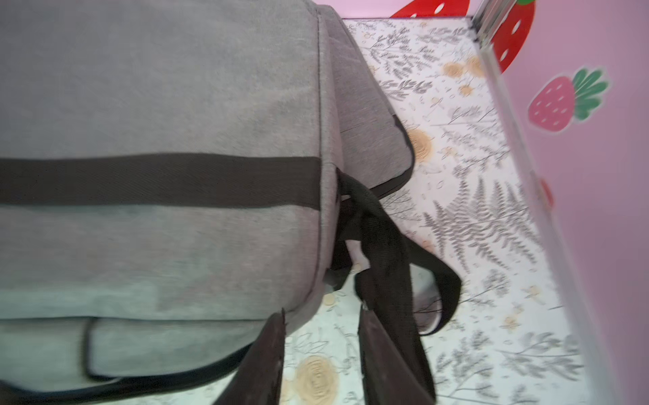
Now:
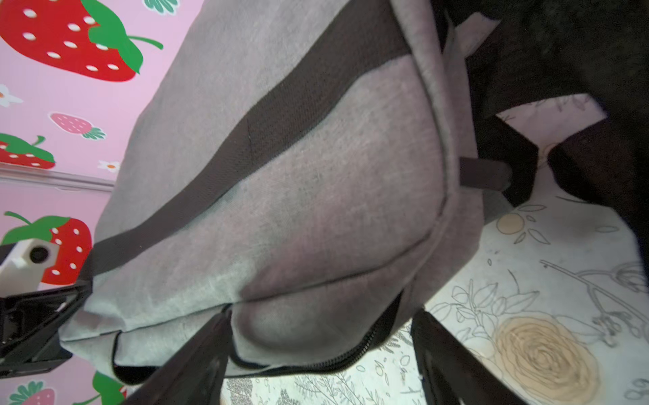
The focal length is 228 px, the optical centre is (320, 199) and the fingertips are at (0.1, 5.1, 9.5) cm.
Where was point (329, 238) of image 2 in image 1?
[239, 292]
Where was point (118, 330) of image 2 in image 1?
out of view
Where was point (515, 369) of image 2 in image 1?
[303, 388]
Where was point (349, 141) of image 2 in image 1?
[272, 235]
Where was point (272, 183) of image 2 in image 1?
[201, 229]
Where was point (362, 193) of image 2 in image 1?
[271, 272]
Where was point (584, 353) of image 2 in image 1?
[335, 378]
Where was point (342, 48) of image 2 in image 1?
[290, 180]
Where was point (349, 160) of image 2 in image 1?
[268, 246]
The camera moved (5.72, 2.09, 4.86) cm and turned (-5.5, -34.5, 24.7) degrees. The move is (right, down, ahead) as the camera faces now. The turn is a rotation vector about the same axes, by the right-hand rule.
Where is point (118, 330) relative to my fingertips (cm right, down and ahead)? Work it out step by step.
Same point in image 1: out of view, so can't triangulate
Estimated depth ≈ 17.5 cm
Right of the camera ≈ -15.6 cm
Down from the camera ≈ 9.5 cm
Offset = (right, down, depth) - fingertips = (-15.6, 9.5, 17.5) - (0.1, 5.1, 9.5) = (-15.7, 4.4, 8.0) cm
Between the fingers? no
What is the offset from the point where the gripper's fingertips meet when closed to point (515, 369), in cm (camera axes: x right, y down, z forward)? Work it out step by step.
Same point in image 1: (303, 388)
Lens distortion: small, but non-square pixels can throw off triangulation
Estimated depth ≈ 12.3 cm
Right of the camera ≈ 10.6 cm
Down from the camera ≈ 8.6 cm
Offset = (right, down, depth) - fingertips = (10.6, 8.6, 12.3) - (0.1, 5.1, 9.5) = (10.5, 3.5, 2.8) cm
Between the fingers? no
